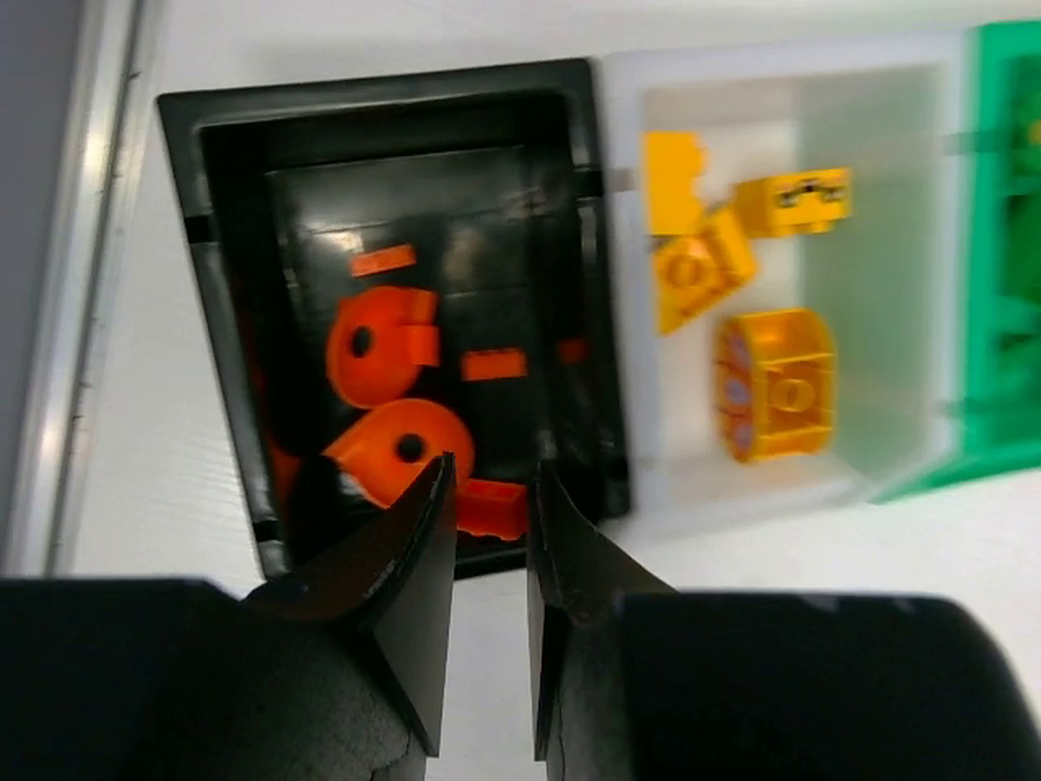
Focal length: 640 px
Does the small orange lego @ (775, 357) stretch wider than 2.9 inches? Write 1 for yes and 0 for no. 0
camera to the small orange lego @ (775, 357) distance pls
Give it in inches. 9.8
